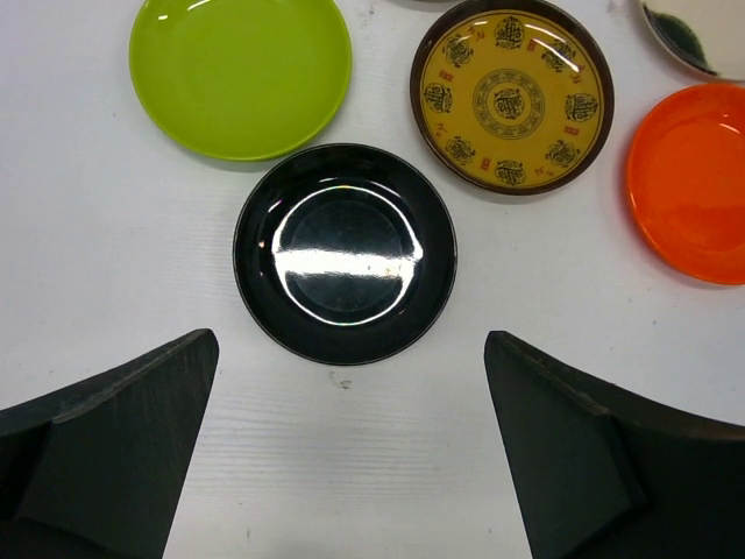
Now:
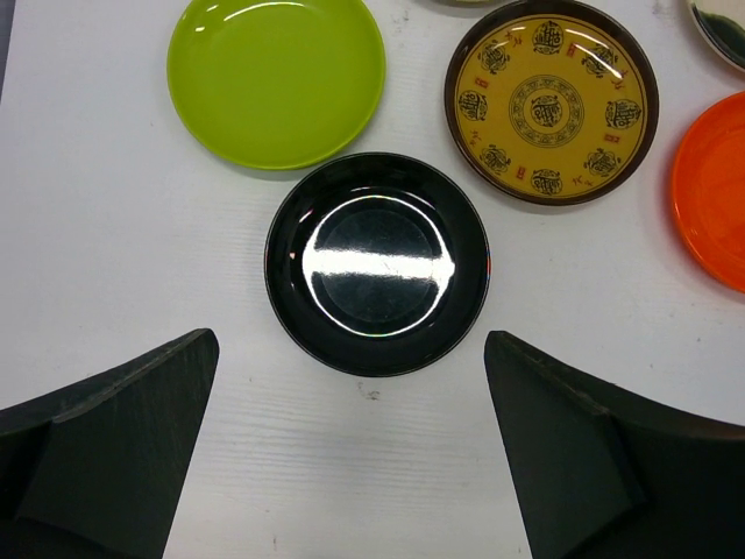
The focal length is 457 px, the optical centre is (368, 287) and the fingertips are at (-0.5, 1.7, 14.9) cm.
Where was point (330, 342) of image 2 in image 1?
[301, 332]
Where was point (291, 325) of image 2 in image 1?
[261, 316]
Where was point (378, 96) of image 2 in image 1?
[345, 88]
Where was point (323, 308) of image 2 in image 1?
[293, 297]
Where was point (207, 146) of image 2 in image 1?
[173, 137]
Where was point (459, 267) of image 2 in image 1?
[427, 256]
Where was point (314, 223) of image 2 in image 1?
[283, 213]
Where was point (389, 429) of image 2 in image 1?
[360, 417]
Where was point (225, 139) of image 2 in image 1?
[190, 130]
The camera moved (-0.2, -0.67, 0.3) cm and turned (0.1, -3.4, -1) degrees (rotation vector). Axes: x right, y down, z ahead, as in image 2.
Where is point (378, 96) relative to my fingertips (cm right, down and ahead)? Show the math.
Match in image 1: (345, 88)
Lens distortion: small
Corrected for the turn = (345, 88) rotated by (-0.1, 3.4, 1) degrees = (376, 89)
Parallax in y = 89 − 96 = -7 px, too small to triangulate
Estimated depth ≈ 31.5 cm
Right of the camera = (x − centre x) × depth / focal length = (378 − 368) × 31.5 / 457 = 0.7 cm
Down from the camera = (y − centre y) × depth / focal length = (96 − 287) × 31.5 / 457 = -13.2 cm
From the fingertips = (right, down, depth) − fingertips = (0.7, -13.2, 31.5) − (-0.5, 1.7, 14.9) = (1.2, -14.9, 16.6) cm
Between the fingers? no
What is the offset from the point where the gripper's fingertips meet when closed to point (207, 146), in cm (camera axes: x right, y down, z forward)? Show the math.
Match in image 1: (173, 137)
Lens distortion: small
Corrected for the turn = (173, 137) rotated by (-0.1, 3.4, 1) degrees = (207, 138)
Parallax in y = 138 − 146 = -8 px, too small to triangulate
Estimated depth ≈ 31.1 cm
Right of the camera = (x − centre x) × depth / focal length = (207 − 368) × 31.1 / 457 = -11.0 cm
Down from the camera = (y − centre y) × depth / focal length = (146 − 287) × 31.1 / 457 = -9.6 cm
From the fingertips = (right, down, depth) − fingertips = (-11.0, -9.6, 31.1) − (-0.5, 1.7, 14.9) = (-10.5, -11.3, 16.2) cm
Between the fingers? no
